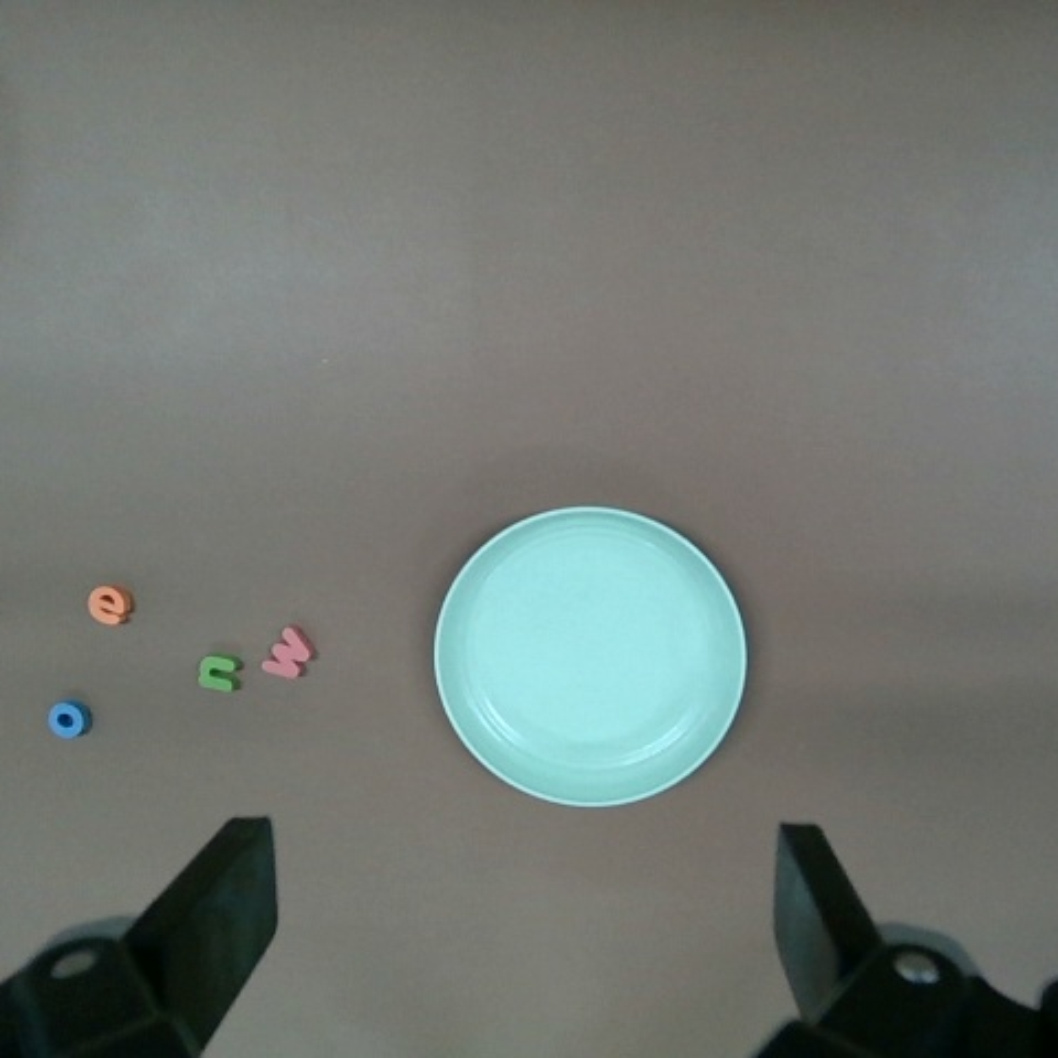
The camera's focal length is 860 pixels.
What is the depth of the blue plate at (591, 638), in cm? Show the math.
True span ≈ 19.7 cm
Edges: (482, 548), (697, 763)
Span in pixels = √((697 - 482)² + (763 - 548)²) = 304 px
Distance from the camera = focal length × true span / span in pixels = 860 × 19.7 / 304 = 55.7 cm
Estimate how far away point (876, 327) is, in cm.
52.3
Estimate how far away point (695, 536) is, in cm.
55.0
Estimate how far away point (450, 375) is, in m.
0.541
